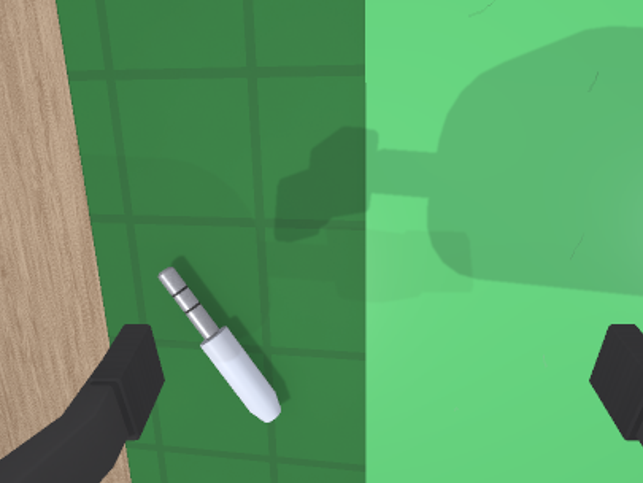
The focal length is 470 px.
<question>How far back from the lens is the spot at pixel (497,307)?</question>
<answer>approximately 6.3in</answer>
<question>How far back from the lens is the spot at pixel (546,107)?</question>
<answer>approximately 5.5in</answer>
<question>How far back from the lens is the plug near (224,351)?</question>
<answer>approximately 6.8in</answer>
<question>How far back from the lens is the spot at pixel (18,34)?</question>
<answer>approximately 42.5in</answer>
